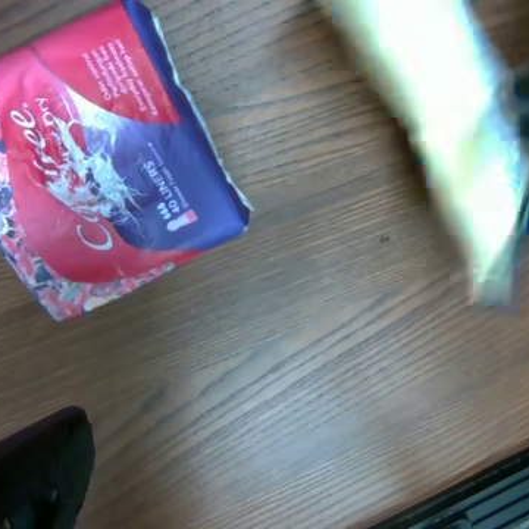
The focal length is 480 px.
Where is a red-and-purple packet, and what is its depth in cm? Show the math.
Position in the image: (62, 132)
Edge pixels: (21, 48), (139, 284)
Size in the image = √((139 − 21)² + (284 − 48)²) = 264 px
Real size ≈ 12.4 cm
Depth = focal length × real size / size in the image = 480 × 12.4 / 264 = 22.5 cm
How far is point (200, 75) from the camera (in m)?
0.292
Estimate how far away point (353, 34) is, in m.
0.292
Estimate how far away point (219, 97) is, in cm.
29.8
